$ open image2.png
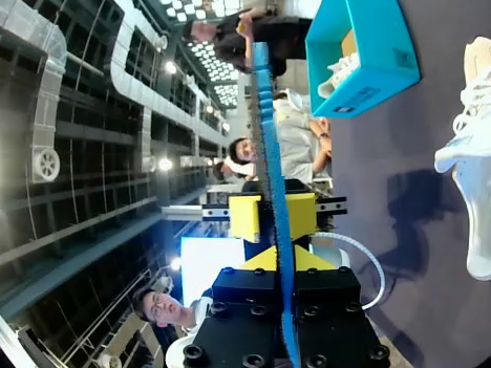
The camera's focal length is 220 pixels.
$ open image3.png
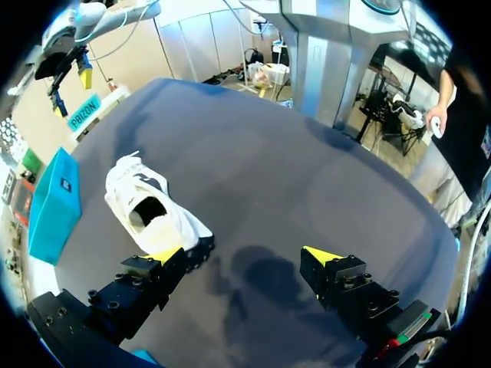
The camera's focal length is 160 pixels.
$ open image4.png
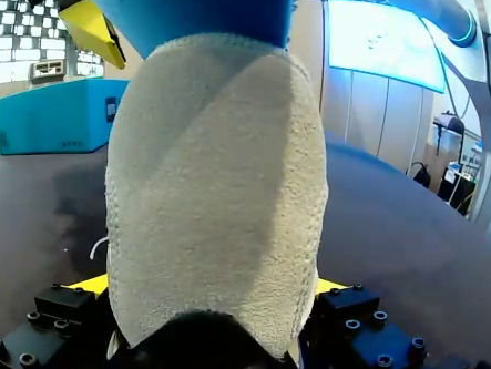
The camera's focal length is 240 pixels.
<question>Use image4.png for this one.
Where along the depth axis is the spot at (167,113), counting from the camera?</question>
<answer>I'd estimate 0.05 meters.</answer>
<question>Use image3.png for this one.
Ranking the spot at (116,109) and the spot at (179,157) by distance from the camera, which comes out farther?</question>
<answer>My answer is the spot at (116,109).</answer>
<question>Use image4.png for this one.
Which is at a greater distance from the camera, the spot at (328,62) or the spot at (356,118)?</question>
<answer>It's the spot at (356,118).</answer>
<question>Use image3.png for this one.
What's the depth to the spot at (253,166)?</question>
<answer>Roughly 0.31 meters from the viewpoint.</answer>
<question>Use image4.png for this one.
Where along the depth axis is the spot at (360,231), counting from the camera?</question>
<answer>Maybe 0.21 meters.</answer>
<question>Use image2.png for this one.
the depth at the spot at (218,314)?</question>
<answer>That's 0.07 meters.</answer>
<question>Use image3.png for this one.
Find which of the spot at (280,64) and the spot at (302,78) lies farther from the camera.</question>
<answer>The spot at (280,64), by depth.</answer>
